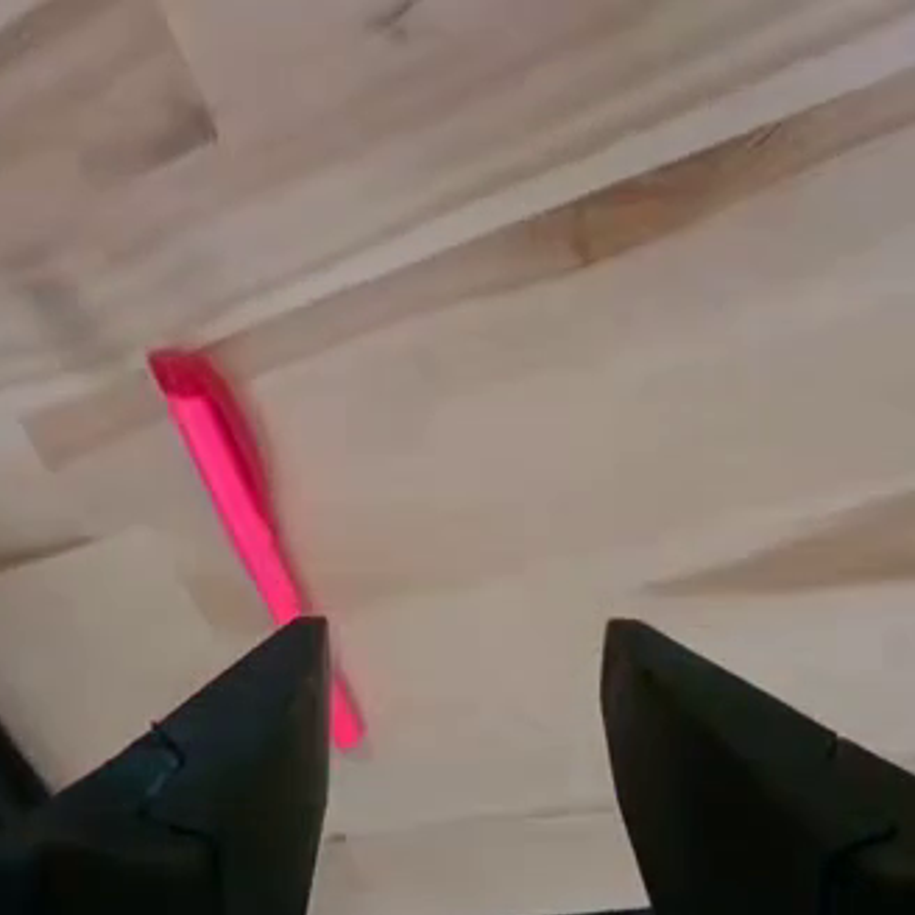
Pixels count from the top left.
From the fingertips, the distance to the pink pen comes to 151 mm.
